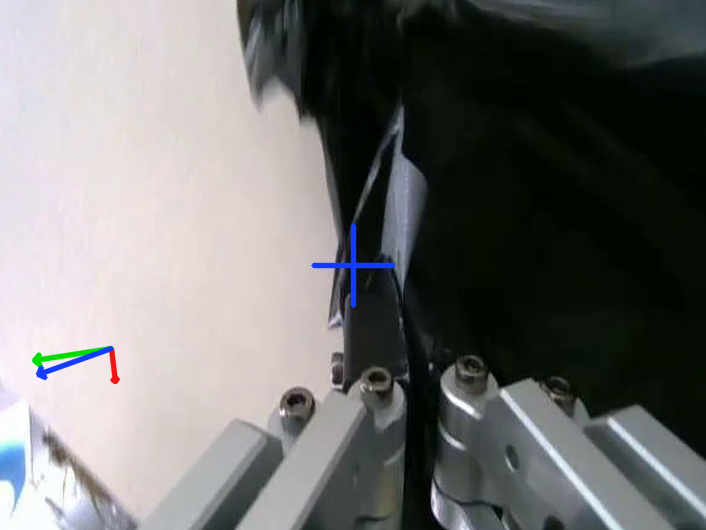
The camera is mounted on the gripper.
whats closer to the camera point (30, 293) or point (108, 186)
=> Point (108, 186)
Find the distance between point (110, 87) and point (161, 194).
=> 0.070 m
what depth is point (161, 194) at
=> 0.325 m
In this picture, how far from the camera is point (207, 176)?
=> 0.298 m
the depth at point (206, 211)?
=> 0.311 m
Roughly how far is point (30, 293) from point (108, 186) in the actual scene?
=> 0.221 m
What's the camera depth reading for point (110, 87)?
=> 0.307 m
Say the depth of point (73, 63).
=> 0.314 m
